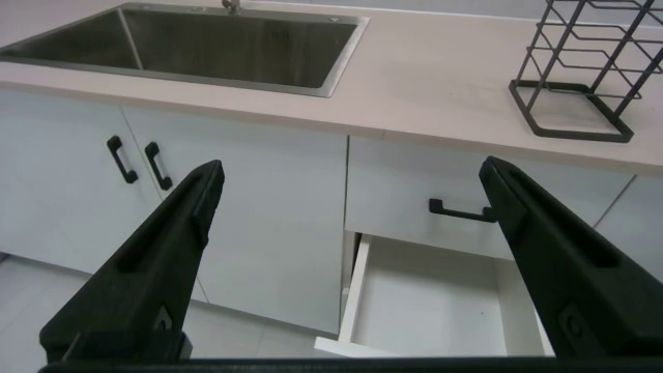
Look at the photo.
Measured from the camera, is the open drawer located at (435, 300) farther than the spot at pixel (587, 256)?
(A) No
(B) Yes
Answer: B
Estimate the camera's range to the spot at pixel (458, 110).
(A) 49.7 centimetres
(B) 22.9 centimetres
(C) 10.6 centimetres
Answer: A
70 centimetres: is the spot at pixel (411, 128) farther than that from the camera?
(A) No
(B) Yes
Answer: A
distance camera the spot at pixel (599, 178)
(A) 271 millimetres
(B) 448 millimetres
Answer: B
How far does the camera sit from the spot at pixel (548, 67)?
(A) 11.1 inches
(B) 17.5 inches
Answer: B
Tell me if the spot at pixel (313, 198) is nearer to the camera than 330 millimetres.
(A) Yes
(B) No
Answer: B
